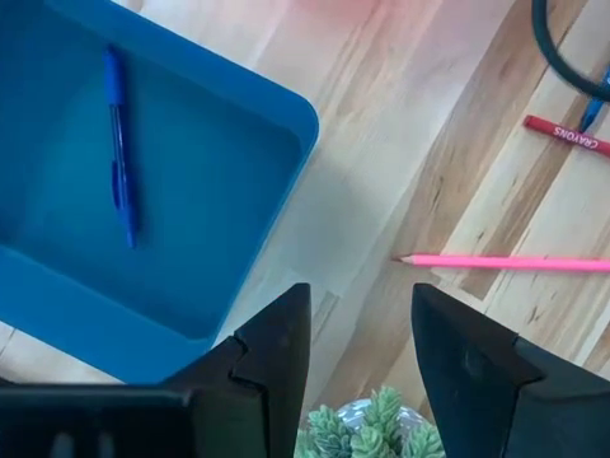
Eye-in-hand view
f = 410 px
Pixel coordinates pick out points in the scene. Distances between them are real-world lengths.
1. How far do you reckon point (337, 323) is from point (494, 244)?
Straight line: 126 mm.
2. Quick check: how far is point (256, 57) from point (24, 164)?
They're about 179 mm apart.
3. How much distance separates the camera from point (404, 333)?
I'd say 292 mm.
